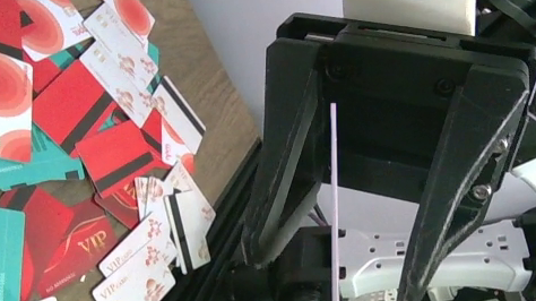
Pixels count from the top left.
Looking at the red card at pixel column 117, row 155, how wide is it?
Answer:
Approximately 2.1 in.
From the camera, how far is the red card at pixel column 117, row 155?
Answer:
I'd say 16.7 in.
